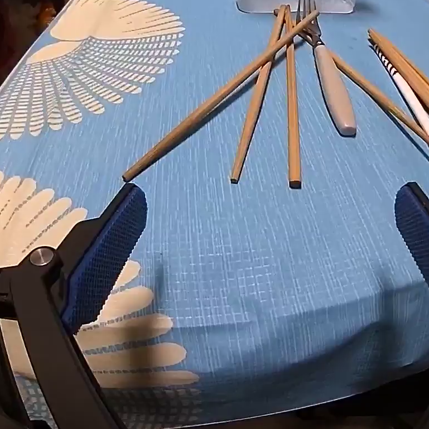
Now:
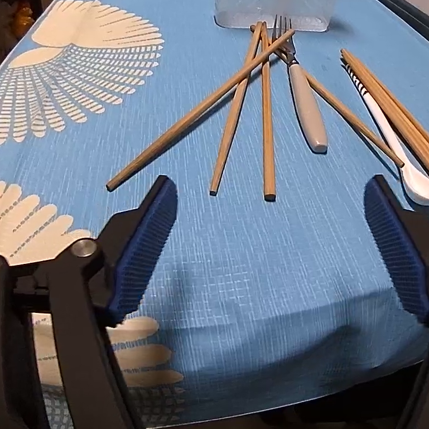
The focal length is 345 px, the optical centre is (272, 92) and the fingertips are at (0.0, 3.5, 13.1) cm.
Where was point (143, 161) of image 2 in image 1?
[161, 150]
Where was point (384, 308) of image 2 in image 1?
[417, 303]
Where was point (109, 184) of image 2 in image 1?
[125, 175]
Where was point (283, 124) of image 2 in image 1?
[309, 106]
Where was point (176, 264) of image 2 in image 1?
[193, 257]
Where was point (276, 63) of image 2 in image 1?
[301, 45]
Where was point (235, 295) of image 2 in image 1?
[256, 290]
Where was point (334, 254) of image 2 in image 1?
[364, 242]
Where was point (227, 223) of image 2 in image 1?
[249, 212]
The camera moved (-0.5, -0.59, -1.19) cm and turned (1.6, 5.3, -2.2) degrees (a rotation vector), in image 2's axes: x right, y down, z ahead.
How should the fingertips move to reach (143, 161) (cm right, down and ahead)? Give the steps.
Match in image 1: (161, 150)
Lens distortion: too large to triangulate
Estimated depth ≈ 19.5 cm
Right of the camera ≈ -7.8 cm
Down from the camera ≈ 4.2 cm
Offset = (right, down, depth) − fingertips = (-7.8, 4.2, 19.5) − (0.0, 3.5, 13.1) = (-7.8, 0.7, 6.4) cm
Between the fingers? no
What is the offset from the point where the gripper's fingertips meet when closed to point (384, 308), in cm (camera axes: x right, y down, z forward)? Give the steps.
Match in image 1: (417, 303)
Lens distortion: too large to triangulate
Estimated depth ≈ 14.2 cm
Right of the camera ≈ 5.7 cm
Down from the camera ≈ 10.9 cm
Offset = (right, down, depth) − fingertips = (5.7, 10.9, 14.2) − (0.0, 3.5, 13.1) = (5.7, 7.4, 1.1) cm
Between the fingers? no
